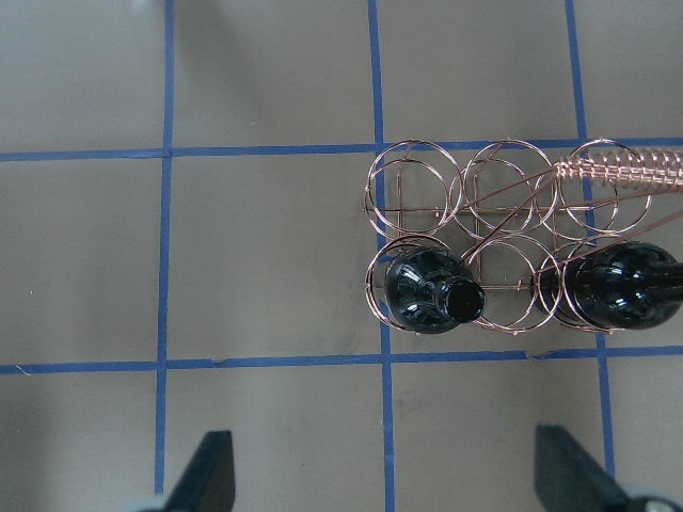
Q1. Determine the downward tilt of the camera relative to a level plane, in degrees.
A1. About 84°

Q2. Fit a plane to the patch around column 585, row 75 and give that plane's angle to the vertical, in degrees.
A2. About 90°

